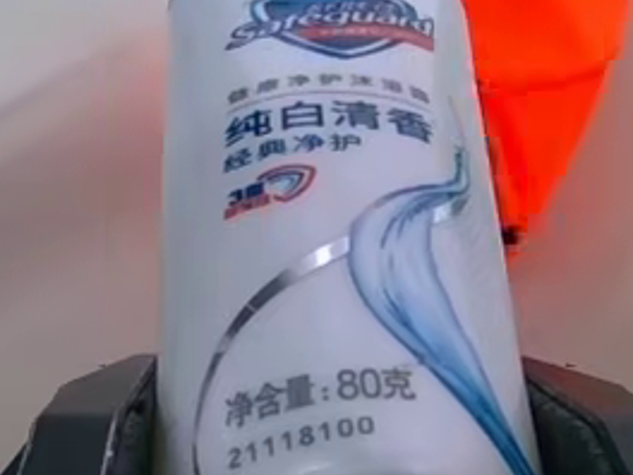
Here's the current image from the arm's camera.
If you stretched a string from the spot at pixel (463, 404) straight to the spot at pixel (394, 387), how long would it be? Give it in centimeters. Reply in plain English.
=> Straight line: 0.6 centimeters.
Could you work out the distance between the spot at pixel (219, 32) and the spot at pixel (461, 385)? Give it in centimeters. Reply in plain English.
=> roughly 5.5 centimeters
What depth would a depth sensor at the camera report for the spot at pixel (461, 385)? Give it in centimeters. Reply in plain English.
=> The depth is 7.5 centimeters.
